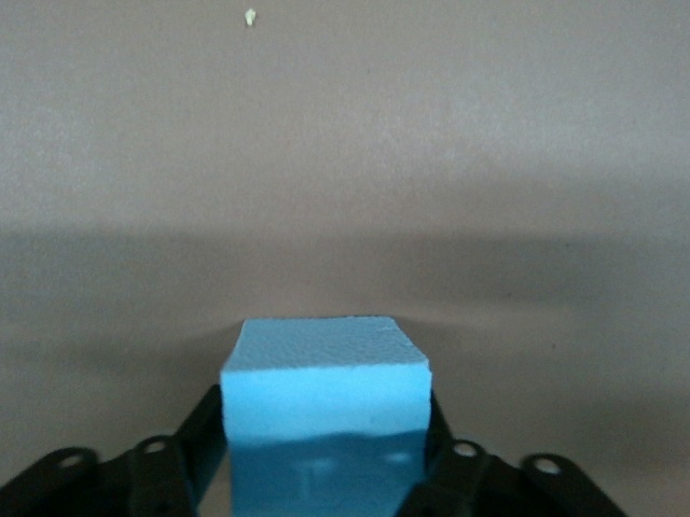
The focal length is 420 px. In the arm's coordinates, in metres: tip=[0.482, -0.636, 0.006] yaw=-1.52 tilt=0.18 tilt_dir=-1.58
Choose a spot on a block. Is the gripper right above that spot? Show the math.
Block: at (327, 395)
Where the gripper would land: (322, 420)
Gap right in the image ≈ -0.002 m
Gap up in the image ≈ 0.027 m
Image right, in the arm's axes = (cos(yaw), sin(yaw)) = (cos(-1.52), sin(-1.52)) = (0.051, -0.999)
Image up, in the arm's axes = (-sin(yaw), cos(yaw)) = (0.999, 0.051)
Move = gap right × image right + gap up × image up = -0.002 × (0.051, -0.999) + 0.027 × (0.999, 0.051) = (0.027, 0.003) m
Goal = tip + move = (0.482, -0.636) + (0.027, 0.003) = (0.509, -0.633) m
Distance to move = √(0.027² + 0.003²) = 0.027 m
Lined up (within 0.02 m)? 0.027 ≥ 0.02, so no
